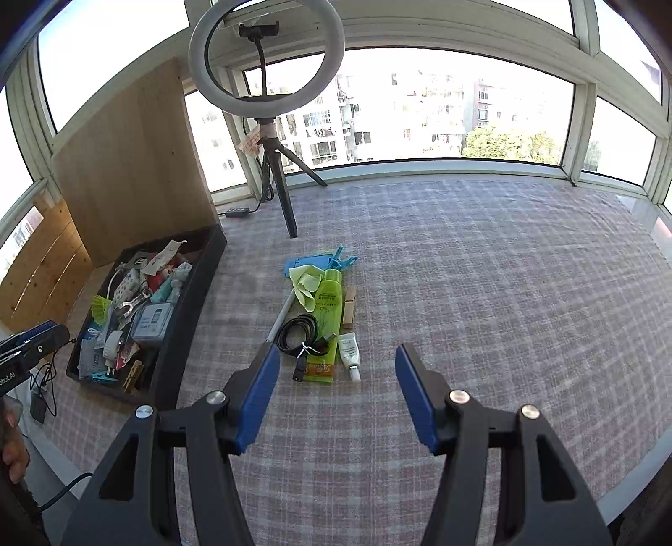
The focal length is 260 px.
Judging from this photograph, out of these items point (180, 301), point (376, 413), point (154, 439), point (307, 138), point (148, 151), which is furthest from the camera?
point (307, 138)

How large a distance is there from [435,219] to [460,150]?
261 millimetres

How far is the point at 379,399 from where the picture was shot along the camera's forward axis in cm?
25.9

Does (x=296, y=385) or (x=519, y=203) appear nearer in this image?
(x=296, y=385)

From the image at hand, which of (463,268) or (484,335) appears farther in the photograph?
(463,268)

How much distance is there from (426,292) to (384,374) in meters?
0.130

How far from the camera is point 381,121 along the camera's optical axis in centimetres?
49.4

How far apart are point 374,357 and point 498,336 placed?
16.3 centimetres

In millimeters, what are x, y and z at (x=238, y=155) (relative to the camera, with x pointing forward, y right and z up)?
(495, -216, 275)

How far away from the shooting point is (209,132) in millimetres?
489

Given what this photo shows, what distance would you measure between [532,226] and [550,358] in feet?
0.927

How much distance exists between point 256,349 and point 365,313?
15.2 cm

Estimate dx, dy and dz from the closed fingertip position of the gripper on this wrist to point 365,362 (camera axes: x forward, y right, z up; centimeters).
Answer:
(16.2, 3.3, -6.0)

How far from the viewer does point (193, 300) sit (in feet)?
1.190

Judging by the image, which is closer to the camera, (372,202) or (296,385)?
(296,385)

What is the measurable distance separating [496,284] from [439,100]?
0.428 m

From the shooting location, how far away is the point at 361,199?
0.512 meters

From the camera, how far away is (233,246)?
47.6 centimetres

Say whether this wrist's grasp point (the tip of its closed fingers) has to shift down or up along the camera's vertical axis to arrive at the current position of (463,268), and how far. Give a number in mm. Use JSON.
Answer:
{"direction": "up", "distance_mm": 54}

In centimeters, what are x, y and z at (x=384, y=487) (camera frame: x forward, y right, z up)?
(19.4, 4.7, -20.8)

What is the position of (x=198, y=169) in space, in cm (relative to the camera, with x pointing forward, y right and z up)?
(42.1, -27.1, 21.6)

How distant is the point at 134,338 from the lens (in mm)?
290

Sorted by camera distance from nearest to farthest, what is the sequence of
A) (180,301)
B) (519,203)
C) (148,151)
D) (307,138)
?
(180,301)
(148,151)
(519,203)
(307,138)

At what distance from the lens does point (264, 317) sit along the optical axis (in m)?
0.355

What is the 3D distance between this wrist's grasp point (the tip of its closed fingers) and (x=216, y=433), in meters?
0.079

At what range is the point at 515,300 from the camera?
0.306 m

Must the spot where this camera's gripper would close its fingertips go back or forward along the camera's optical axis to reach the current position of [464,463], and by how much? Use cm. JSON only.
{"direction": "back", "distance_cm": 8.3}
